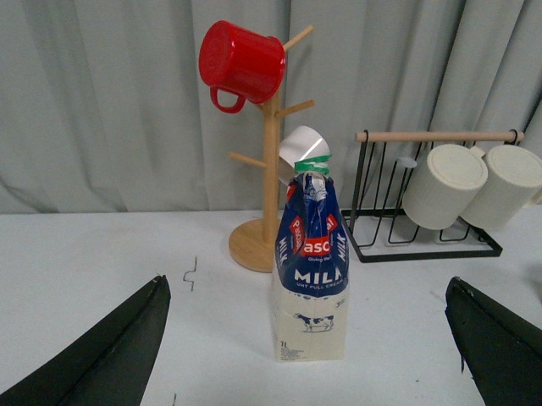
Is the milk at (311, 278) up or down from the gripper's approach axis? down
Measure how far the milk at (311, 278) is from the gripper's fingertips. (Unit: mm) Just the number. 182
